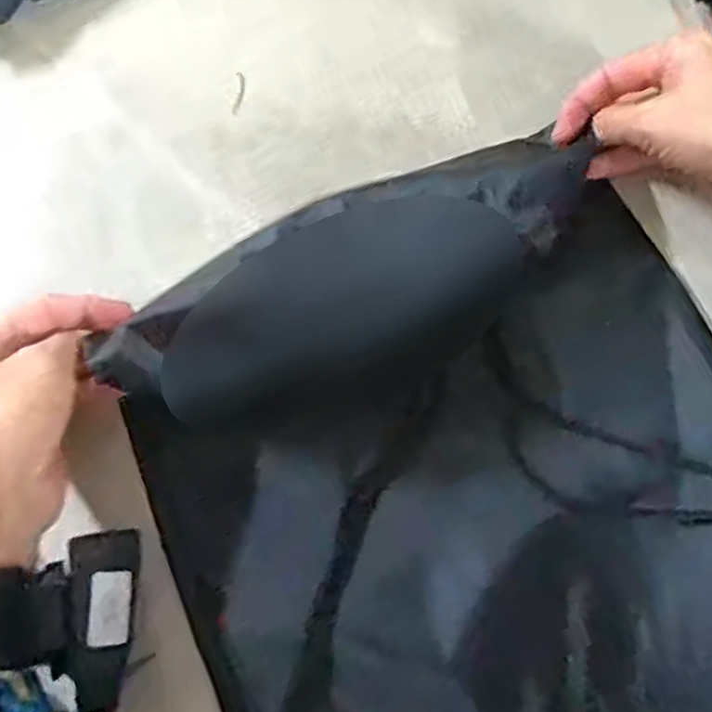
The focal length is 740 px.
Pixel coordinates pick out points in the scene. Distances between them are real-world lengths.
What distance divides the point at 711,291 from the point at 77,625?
1.105 feet

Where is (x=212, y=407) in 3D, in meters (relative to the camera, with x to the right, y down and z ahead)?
(-0.068, 0.024, 0.355)

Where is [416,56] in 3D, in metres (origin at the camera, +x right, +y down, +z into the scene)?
(0.036, -0.181, 0.433)

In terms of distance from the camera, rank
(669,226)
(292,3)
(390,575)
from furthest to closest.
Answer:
(292,3), (669,226), (390,575)

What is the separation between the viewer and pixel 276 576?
0.347 meters

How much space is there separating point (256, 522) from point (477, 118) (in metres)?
0.252

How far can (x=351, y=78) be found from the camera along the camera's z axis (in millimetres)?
432

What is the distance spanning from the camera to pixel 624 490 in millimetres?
351

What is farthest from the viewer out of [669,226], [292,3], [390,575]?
[292,3]

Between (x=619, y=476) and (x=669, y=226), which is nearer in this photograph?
(x=619, y=476)

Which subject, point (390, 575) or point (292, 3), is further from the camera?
point (292, 3)

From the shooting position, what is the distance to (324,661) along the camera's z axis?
336mm

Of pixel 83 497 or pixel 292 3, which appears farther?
pixel 292 3

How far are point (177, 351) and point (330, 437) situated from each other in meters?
0.083

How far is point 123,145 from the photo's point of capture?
43.9cm

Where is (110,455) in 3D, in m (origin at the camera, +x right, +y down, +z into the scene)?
(-0.124, 0.050, 0.380)

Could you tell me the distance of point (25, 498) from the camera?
307 millimetres

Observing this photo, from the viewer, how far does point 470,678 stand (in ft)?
1.110

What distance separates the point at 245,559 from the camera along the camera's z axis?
352 millimetres

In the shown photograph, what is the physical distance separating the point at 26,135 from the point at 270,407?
0.791ft

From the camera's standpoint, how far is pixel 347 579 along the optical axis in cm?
34.8

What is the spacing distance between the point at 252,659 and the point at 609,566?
0.547ft

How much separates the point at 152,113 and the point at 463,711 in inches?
14.33
